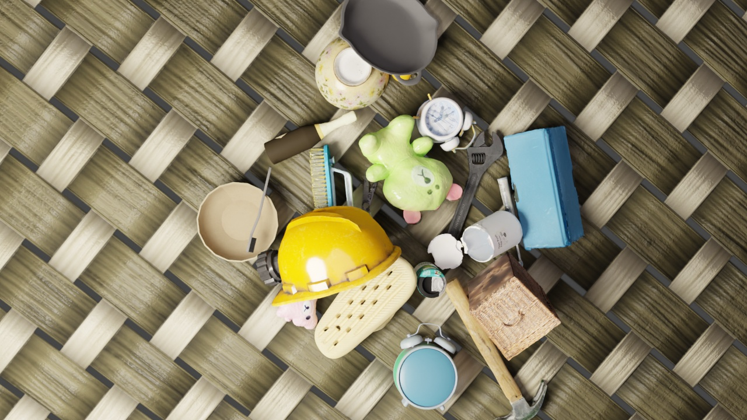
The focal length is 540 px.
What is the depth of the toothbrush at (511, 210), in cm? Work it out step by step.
Opposite edges: (502, 177), (522, 265)
Physical span across the line of sight ~ 18.1 cm
Apparent span = sqrt((522 - 502)**2 + (265 - 177)**2) = 90 px
Distance = focal length * physical span / apparent span = 540 * 18.1 / 90 = 108.6 cm
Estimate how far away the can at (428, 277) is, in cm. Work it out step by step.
Opposite edges: (430, 262), (430, 298)
Physical span across the line of sight ~ 6.9 cm
Apparent span = 298 - 262 = 36 px
Distance = focal length * physical span / apparent span = 540 * 6.9 / 36 = 103.5 cm
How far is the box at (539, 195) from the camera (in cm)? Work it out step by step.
Opposite edges: (531, 129), (553, 248)
Physical span across the line of sight ~ 24.0 cm
Apparent span = sqrt((553 - 531)**2 + (248 - 129)**2) = 121 px
Distance = focal length * physical span / apparent span = 540 * 24.0 / 121 = 107.1 cm
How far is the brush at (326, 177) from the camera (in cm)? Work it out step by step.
Opposite edges: (325, 144), (331, 206)
Physical span across the line of sight ~ 12.0 cm
Apparent span = sqrt((331 - 325)**2 + (206 - 144)**2) = 62 px
Distance = focal length * physical span / apparent span = 540 * 12.0 / 62 = 104.5 cm
